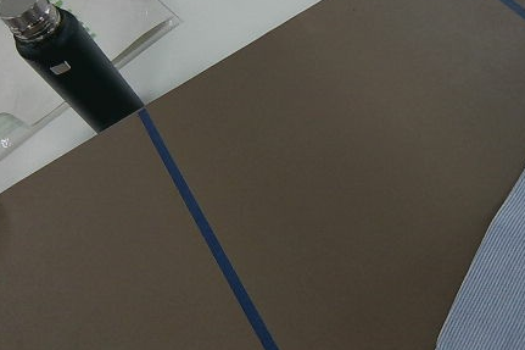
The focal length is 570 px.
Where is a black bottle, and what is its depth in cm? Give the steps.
Location: (52, 42)
Opposite edges: (44, 78), (88, 35)
Apparent span = sqrt((88 - 44)^2 + (78 - 35)^2) = 62 px
True span: about 6.5 cm
Distance = focal length * true span / apparent span = 570 * 6.5 / 62 = 59.8 cm
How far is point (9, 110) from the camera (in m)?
0.799
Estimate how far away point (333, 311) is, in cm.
48.1
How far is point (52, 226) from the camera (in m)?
0.576
